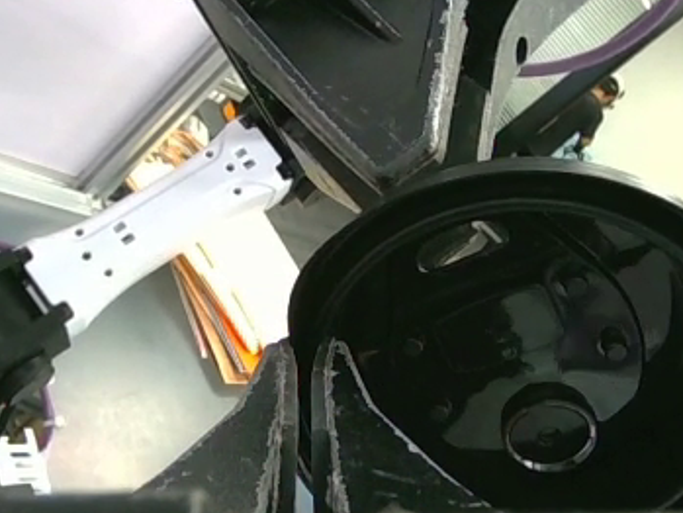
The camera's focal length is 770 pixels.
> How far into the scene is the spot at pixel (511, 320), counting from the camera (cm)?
Close to 15.0 cm.
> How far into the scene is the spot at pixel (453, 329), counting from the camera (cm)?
Close to 15.3 cm.
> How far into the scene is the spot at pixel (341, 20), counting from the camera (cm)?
Close to 17.0 cm.
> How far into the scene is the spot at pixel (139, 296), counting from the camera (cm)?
Close to 84.5 cm.
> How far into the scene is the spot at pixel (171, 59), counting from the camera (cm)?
Close to 82.4 cm.
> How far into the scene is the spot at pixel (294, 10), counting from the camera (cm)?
Close to 17.8 cm.
